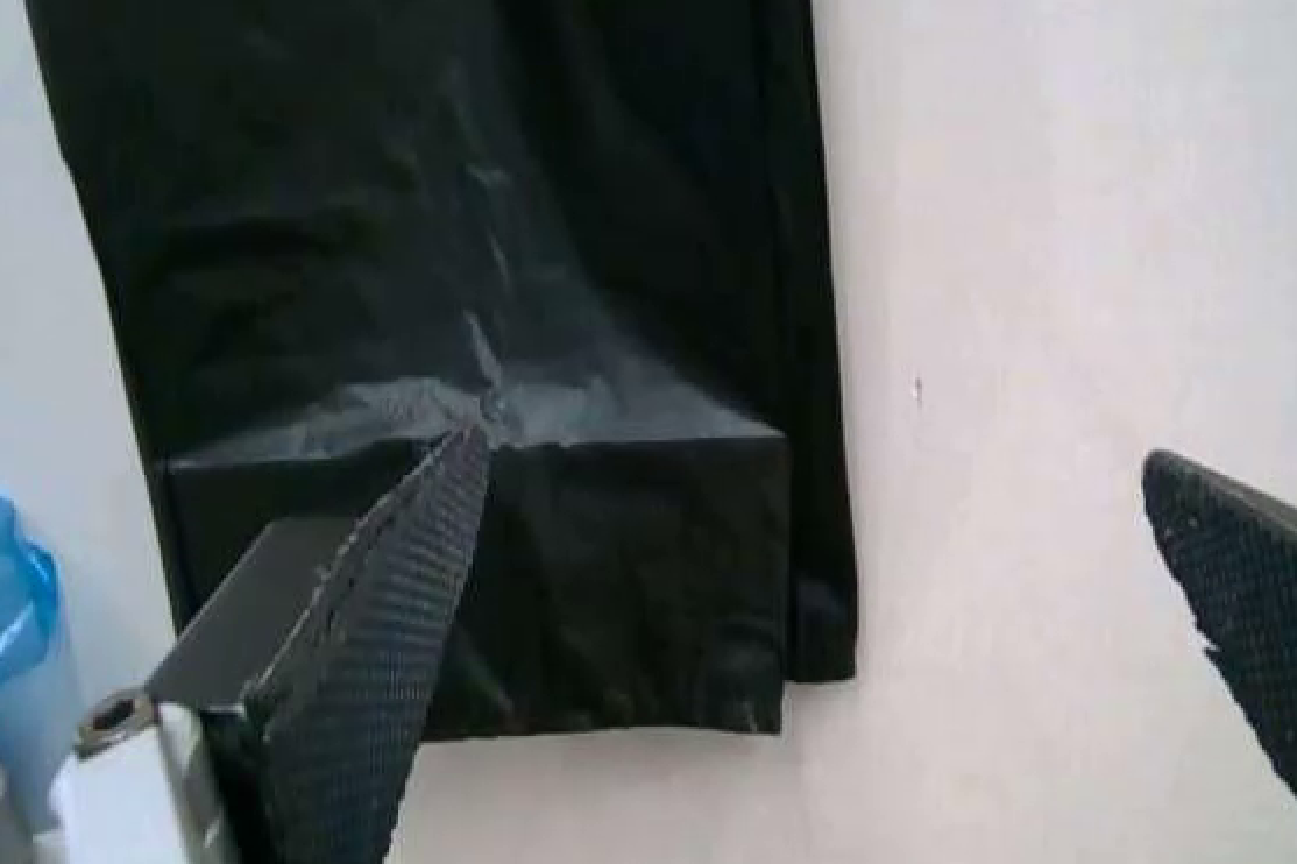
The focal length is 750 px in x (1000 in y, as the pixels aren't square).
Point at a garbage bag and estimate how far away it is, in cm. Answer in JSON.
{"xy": [438, 157], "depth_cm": 35.3}
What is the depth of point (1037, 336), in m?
0.367
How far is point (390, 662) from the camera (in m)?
0.083
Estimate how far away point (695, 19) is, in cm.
32.0
